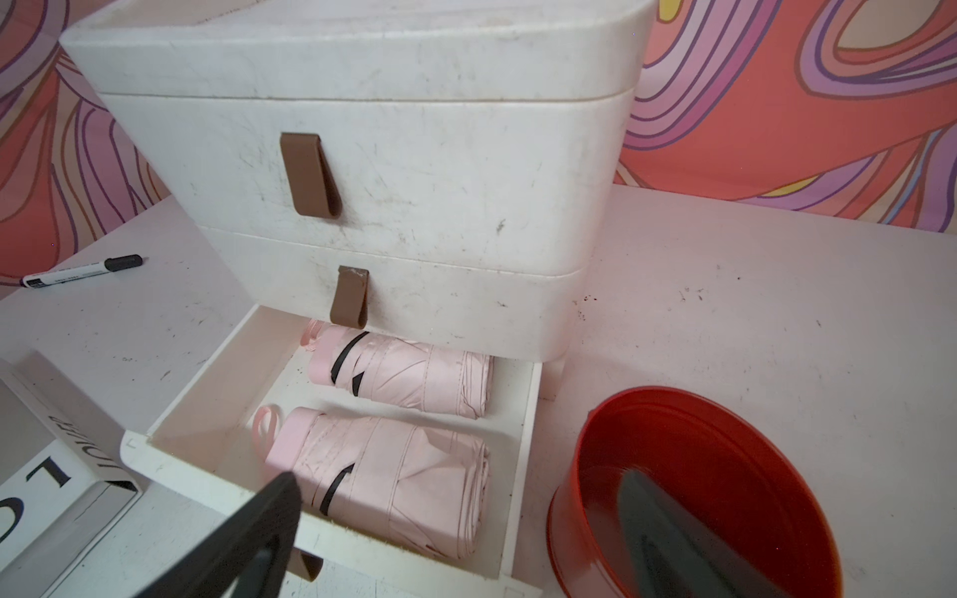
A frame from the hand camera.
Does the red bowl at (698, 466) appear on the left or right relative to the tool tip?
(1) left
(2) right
2
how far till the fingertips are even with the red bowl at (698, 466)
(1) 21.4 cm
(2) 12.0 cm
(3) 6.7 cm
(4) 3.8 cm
3
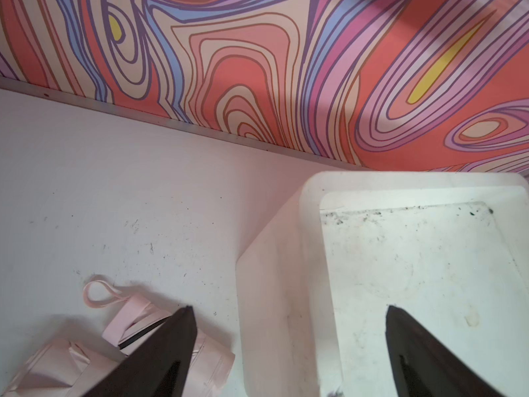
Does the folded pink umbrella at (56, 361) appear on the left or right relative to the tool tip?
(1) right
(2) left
2
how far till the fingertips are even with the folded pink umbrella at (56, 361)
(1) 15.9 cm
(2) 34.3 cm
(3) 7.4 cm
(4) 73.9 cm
3
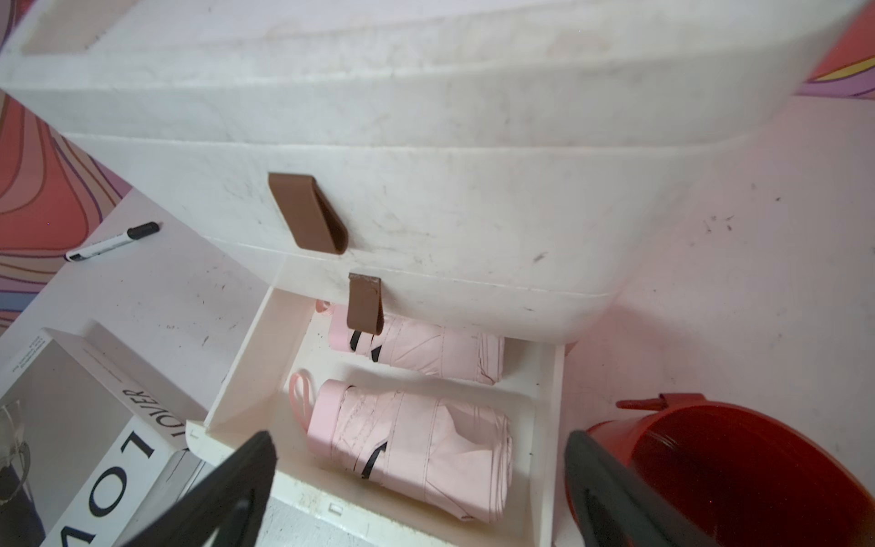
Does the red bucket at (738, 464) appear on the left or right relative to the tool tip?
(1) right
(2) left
1
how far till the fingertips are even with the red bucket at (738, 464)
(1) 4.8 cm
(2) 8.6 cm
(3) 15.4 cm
1
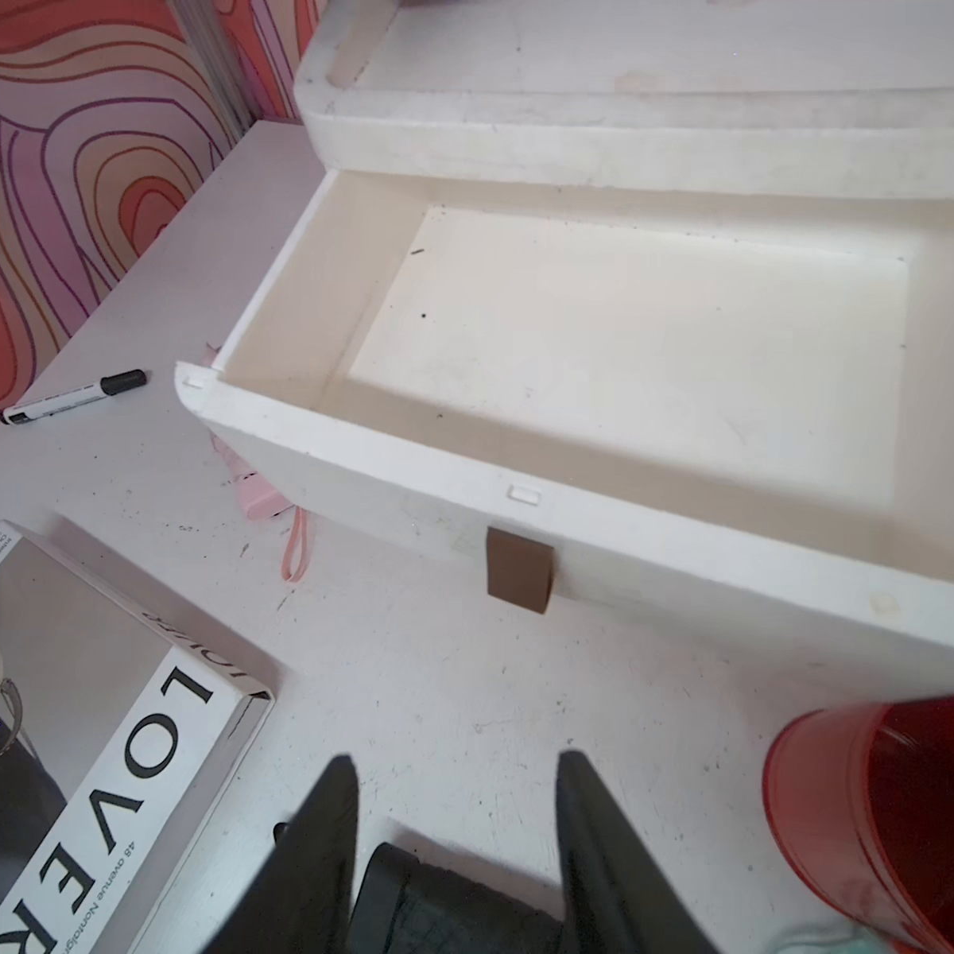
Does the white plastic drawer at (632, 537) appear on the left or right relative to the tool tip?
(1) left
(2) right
2
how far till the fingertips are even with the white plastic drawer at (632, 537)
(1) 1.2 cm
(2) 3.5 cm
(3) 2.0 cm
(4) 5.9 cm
4
